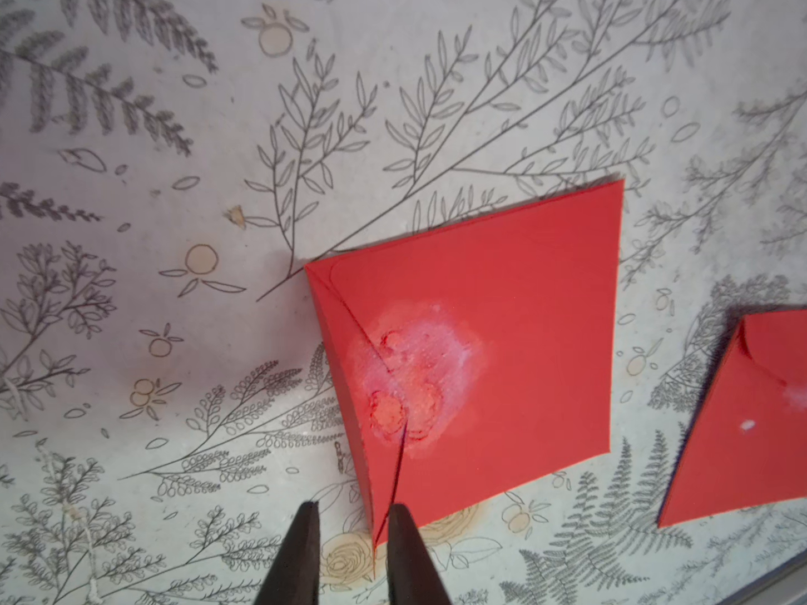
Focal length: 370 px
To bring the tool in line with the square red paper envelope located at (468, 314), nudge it right.
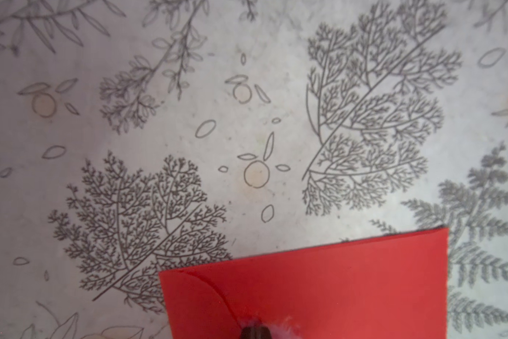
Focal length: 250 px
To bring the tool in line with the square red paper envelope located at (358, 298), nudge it right.
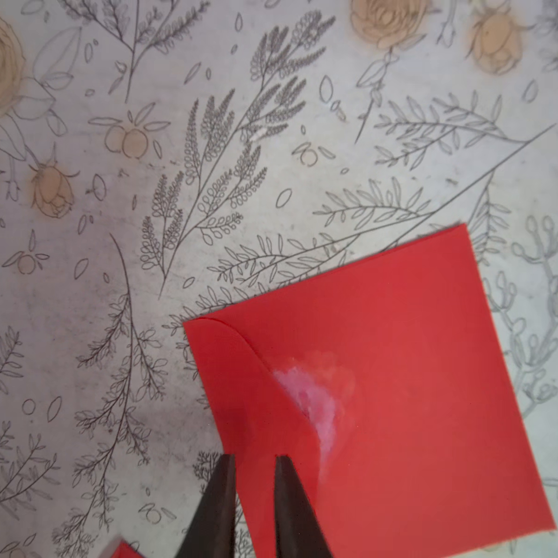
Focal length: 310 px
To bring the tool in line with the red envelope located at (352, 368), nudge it right.
